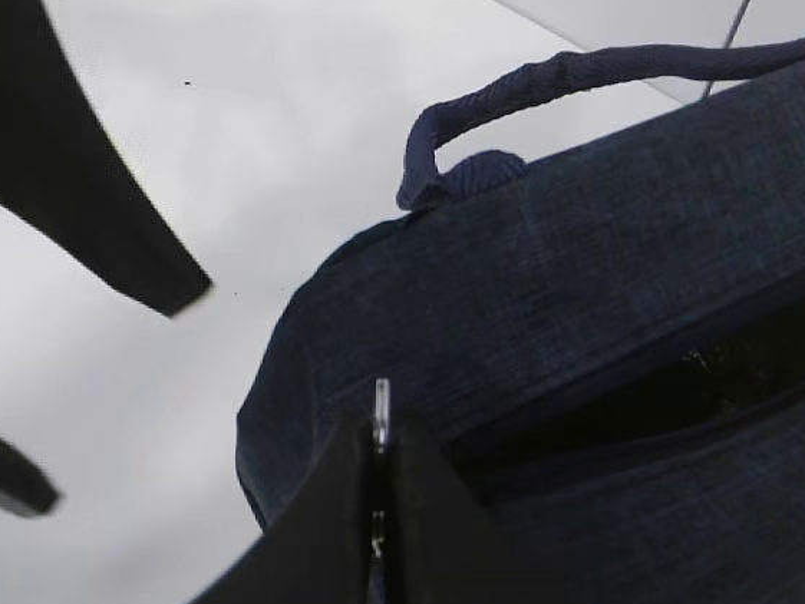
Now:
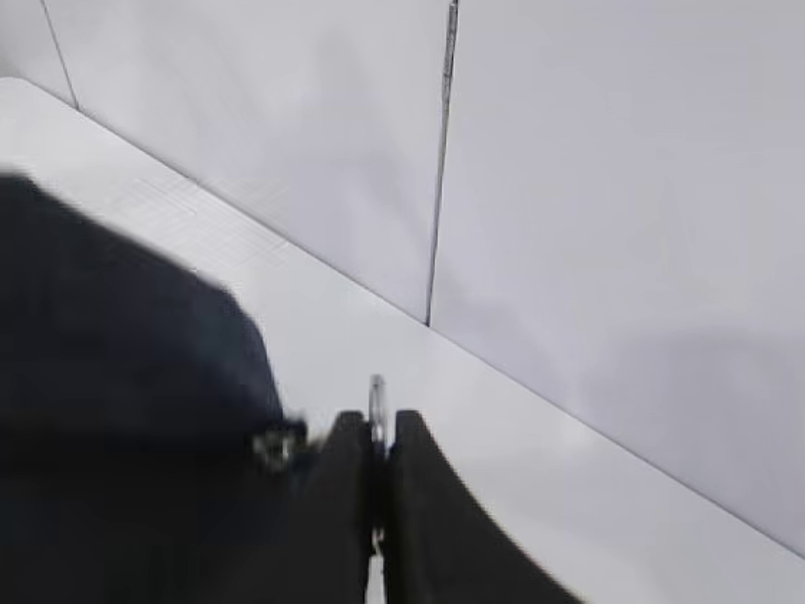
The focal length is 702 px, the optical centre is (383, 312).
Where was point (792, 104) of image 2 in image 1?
out of view
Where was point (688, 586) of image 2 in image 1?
out of view
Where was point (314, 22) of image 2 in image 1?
out of view
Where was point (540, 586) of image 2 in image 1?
on the gripper
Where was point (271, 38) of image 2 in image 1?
out of view
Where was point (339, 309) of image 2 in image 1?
[599, 112]
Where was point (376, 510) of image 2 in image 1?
on the gripper
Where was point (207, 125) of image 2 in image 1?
out of view
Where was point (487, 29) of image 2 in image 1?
out of view
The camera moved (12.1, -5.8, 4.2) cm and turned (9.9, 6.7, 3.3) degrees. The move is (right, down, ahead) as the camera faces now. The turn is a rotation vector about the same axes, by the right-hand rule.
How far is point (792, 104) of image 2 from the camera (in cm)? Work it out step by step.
Match in image 1: out of view, so can't triangulate
Depth: about 25.7 cm
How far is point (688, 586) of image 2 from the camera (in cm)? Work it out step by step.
Match in image 1: out of view, so can't triangulate
Depth: about 36.2 cm
